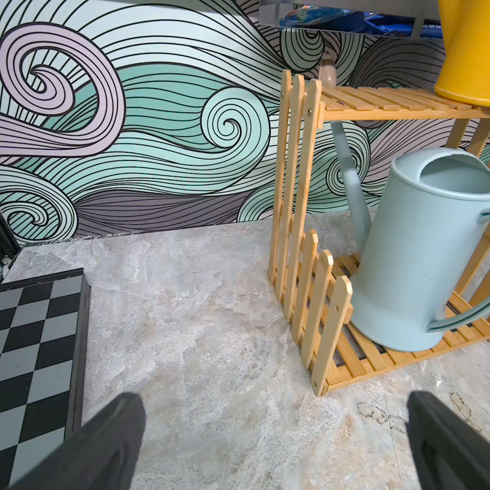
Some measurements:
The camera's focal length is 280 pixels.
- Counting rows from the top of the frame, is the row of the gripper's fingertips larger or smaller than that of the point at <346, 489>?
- smaller
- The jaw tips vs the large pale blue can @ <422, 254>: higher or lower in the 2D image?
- lower
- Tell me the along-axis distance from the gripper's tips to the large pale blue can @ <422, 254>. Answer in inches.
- 7.8 inches
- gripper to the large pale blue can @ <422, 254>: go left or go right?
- right
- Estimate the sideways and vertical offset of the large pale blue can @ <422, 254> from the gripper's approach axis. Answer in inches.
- right: 6.3 inches, then down: 2.0 inches
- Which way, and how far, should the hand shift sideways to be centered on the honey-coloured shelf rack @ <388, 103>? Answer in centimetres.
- right: 11.6 centimetres
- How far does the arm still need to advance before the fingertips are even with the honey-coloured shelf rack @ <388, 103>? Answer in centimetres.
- 24.8 centimetres
